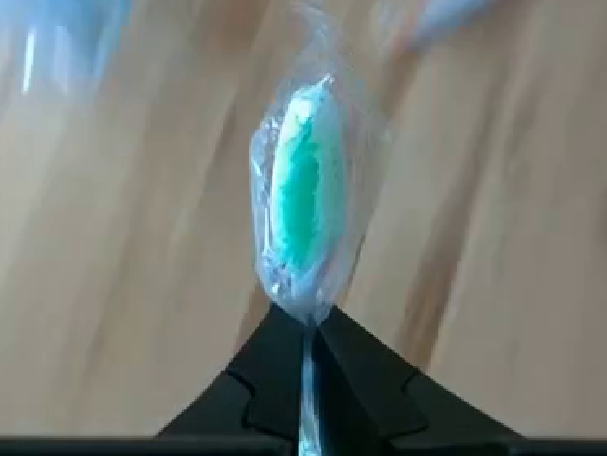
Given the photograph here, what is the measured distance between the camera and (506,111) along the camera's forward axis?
262 mm

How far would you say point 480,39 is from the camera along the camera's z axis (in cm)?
27.2

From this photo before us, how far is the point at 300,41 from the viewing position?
28.3 cm

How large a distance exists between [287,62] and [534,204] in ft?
0.460

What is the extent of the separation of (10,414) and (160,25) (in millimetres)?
225

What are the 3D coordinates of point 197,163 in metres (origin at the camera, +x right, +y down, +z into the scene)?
(-0.056, -0.033, 0.273)

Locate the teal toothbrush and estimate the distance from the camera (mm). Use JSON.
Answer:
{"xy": [301, 192], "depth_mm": 101}

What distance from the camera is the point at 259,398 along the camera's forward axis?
0.066 metres

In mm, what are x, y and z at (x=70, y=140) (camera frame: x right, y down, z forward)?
(-130, -49, 284)

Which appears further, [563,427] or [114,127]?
[114,127]

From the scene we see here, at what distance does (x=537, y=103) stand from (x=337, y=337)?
0.217 meters

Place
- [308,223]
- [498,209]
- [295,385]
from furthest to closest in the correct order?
[498,209]
[308,223]
[295,385]

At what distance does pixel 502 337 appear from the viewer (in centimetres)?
23.8

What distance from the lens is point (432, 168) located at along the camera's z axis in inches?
10.21

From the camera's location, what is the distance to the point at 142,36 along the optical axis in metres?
0.295

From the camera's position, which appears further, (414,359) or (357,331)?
(414,359)

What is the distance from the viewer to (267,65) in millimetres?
282

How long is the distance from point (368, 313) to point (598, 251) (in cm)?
10.3
